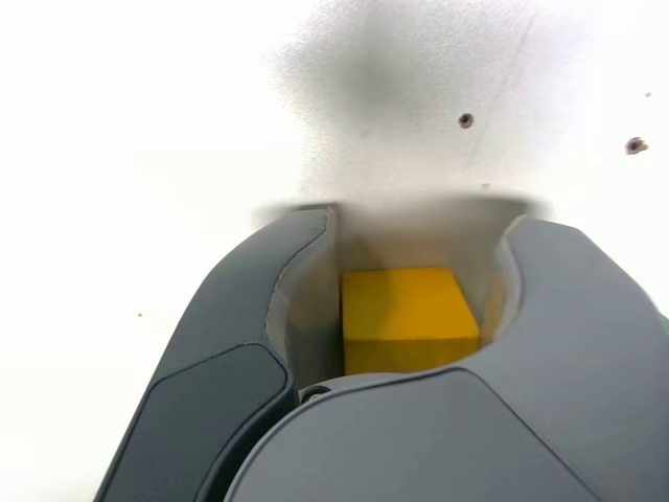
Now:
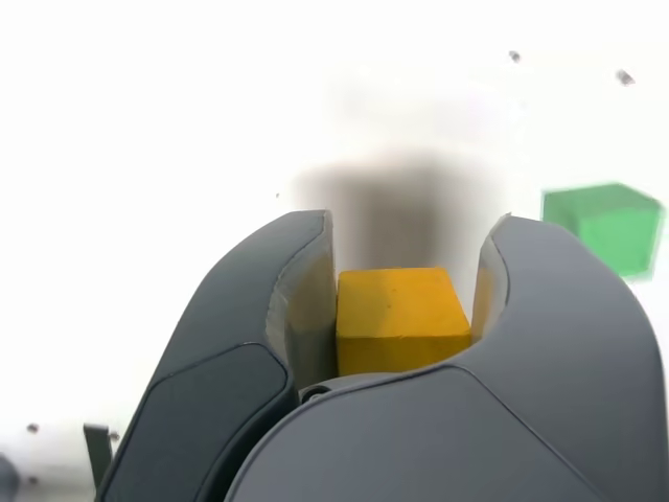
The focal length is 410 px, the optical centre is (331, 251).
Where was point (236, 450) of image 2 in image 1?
on the gripper
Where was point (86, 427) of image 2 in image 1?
out of view
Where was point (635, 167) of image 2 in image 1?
out of view
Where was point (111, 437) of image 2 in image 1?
out of view
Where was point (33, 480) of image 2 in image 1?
out of view
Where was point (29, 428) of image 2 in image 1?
out of view
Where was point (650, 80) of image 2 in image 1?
out of view
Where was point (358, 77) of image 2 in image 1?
[234, 177]
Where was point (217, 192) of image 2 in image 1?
[55, 337]
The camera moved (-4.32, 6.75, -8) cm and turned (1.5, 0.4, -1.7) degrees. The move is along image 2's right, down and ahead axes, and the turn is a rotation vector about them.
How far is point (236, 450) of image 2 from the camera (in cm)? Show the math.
In image 1: it moves with the camera, so can't triangulate
Estimated depth ≈ 6.3 cm
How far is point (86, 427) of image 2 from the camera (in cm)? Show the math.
In image 1: out of view, so can't triangulate
Estimated depth ≈ 32.0 cm
